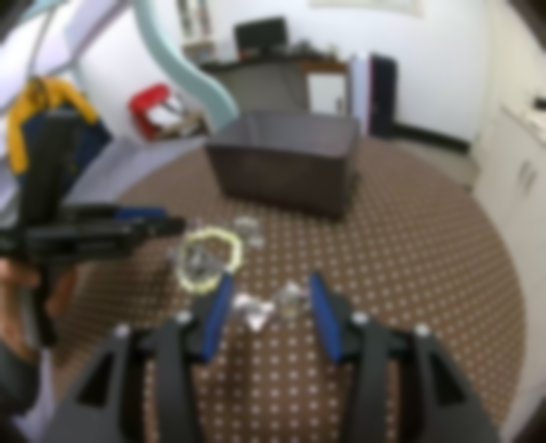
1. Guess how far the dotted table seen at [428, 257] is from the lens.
~5.9 in
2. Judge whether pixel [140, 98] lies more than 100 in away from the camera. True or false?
False
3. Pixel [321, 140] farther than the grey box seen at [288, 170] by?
~2.3 in
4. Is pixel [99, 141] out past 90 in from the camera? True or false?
False
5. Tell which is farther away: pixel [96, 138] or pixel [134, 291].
Pixel [96, 138]
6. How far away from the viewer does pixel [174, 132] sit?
~52.6 in
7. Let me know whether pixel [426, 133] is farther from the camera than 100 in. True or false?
False
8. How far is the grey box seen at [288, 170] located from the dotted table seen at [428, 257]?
~5.7 in
